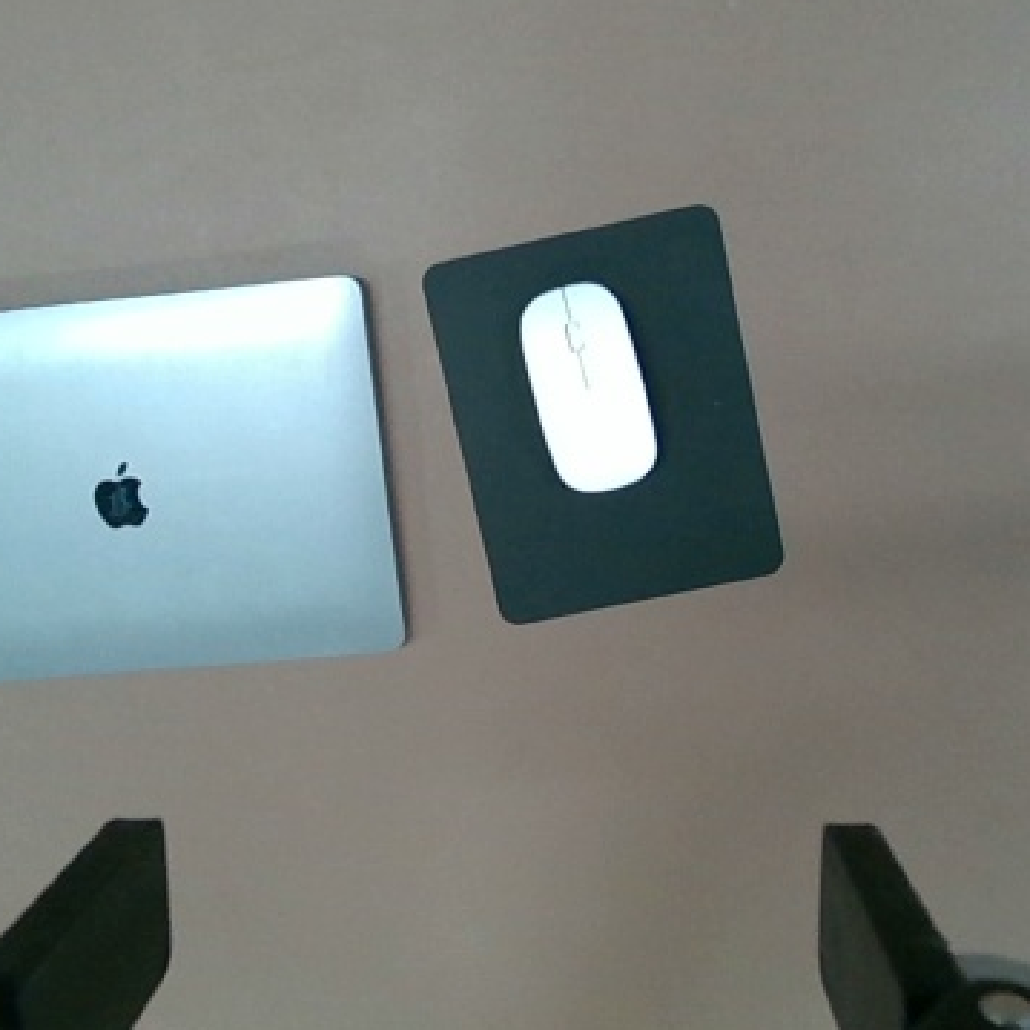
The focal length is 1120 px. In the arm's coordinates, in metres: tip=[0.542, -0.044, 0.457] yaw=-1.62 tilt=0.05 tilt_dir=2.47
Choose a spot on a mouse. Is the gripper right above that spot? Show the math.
Mouse: at (592, 385)
Spot straight below the gripper: (569, 470)
Error right in the picture ≈ 0.014 m
Error up in the picture ≈ 0.046 m
Picture right, in the arm's axes = (cos(yaw), sin(yaw)) = (cos(-1.62), sin(-1.62)) = (-0.049, -0.999)
Picture up, in the arm's axes = (-sin(yaw), cos(yaw)) = (0.999, -0.049)
Move = error right × picture right + error up × picture up = 0.014 × (-0.049, -0.999) + 0.046 × (0.999, -0.049) = (0.045, -0.016) m
Goal = tip + move = (0.542, -0.044) + (0.045, -0.016) = (0.587, -0.060) m
Distance to move = √(0.045² + (-0.016)²) = 0.048 m
Lined up (within 0.02 m)? 0.048 ≥ 0.02, so no
